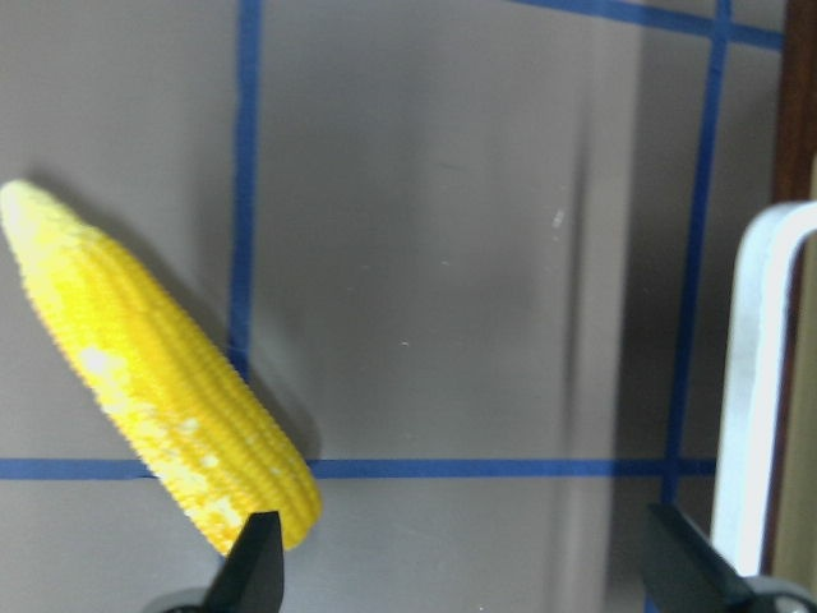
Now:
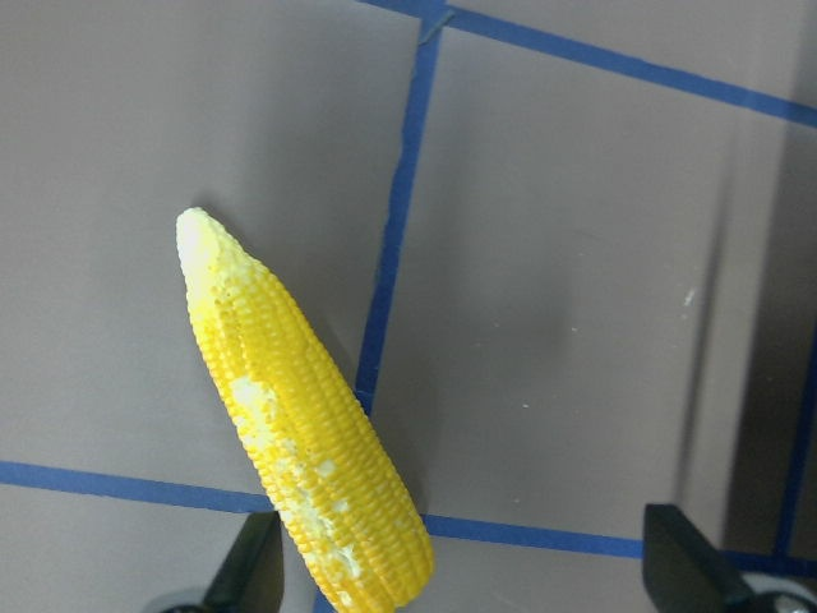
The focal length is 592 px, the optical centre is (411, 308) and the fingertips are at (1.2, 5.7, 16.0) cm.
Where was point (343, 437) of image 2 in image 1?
[203, 395]
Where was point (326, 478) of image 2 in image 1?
[190, 436]
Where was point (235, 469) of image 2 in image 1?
[113, 438]
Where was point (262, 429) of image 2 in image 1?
[119, 395]
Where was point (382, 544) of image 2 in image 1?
[258, 492]
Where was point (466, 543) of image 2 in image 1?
[363, 481]
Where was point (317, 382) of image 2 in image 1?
[169, 343]
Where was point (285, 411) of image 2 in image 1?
[138, 375]
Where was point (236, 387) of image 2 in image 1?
[85, 357]
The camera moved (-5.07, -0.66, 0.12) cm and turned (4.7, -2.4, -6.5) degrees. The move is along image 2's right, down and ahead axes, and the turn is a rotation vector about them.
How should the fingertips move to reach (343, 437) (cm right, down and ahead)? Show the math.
Match in image 1: (203, 395)
Lens distortion: small
Corrected for the turn = (203, 395) rotated by (-4.7, 2.4, 6.5) degrees = (217, 421)
Parallax in x = 217 - 343 = -126 px
Pixels from centre = 217 - 411 = -194 px
Depth = (focal length * move right - pixels from centre * move ahead) / parallax = (592 * (-5.07) - (-194) * 0.12) / (-126) = (-3001.44 - (-23.28)) / (-126) = -2978.16 / (-126) = 23.6 cm
Right of the camera = (x - centre x) * depth / focal length = (343 - 411) * 23.6 / 592 = -2.7 cm
Down from the camera = (y - centre y) * depth / focal length = (437 - 308) * 23.6 / 592 = 5.1 cm
From the fingertips = (right, down, depth) - fingertips = (-2.7, 5.1, 23.6) - (1.2, 5.7, 16.0) = (-3.9, -0.6, 7.6) cm
Between the fingers? no
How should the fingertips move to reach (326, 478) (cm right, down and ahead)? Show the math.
Match in image 1: (190, 436)
Lens distortion: small
Corrected for the turn = (190, 436) rotated by (-4.7, 2.4, 6.5) degrees = (198, 461)
Parallax in x = 198 - 326 = -128 px
Pixels from centre = 198 - 411 = -213 px
Depth = (focal length * move right - pixels from centre * move ahead) / parallax = (592 * (-5.07) - (-213) * 0.12) / (-128) = (-3001.44 - (-25.56)) / (-128) = -2975.88 / (-128) = 23.2 cm
Right of the camera = (x - centre x) * depth / focal length = (326 - 411) * 23.2 / 592 = -3.3 cm
Down from the camera = (y - centre y) * depth / focal length = (478 - 308) * 23.2 / 592 = 6.7 cm
From the fingertips = (right, down, depth) - fingertips = (-3.3, 6.7, 23.2) - (1.2, 5.7, 16.0) = (-4.5, 1.0, 7.2) cm
Between the fingers? no
